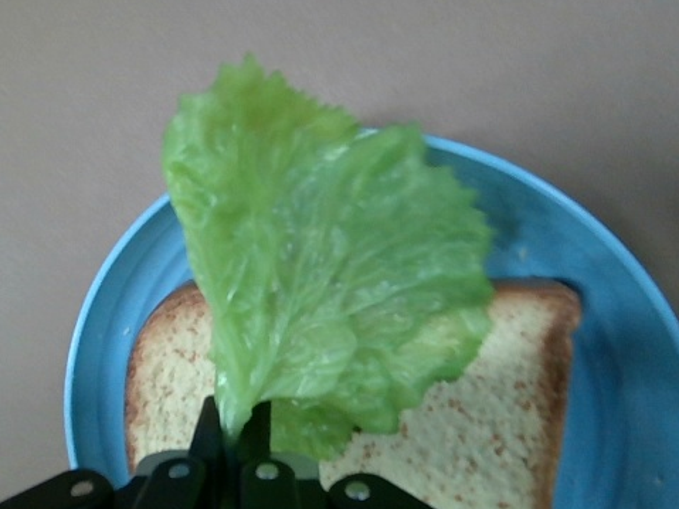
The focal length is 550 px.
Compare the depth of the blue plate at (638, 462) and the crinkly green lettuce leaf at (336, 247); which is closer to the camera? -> crinkly green lettuce leaf
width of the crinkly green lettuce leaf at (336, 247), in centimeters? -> 7.6
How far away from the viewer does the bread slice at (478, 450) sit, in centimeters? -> 15.7
